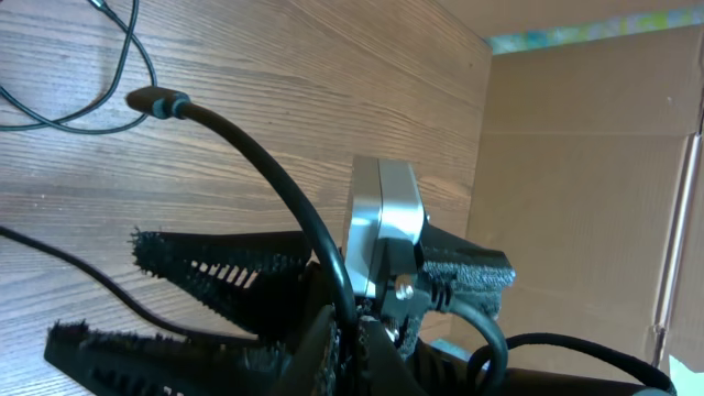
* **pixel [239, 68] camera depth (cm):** 48.5
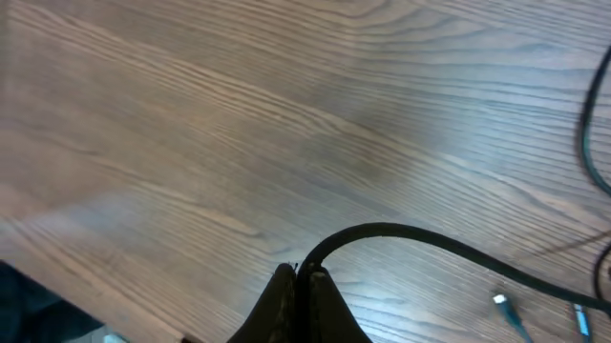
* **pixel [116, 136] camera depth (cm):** 41.8
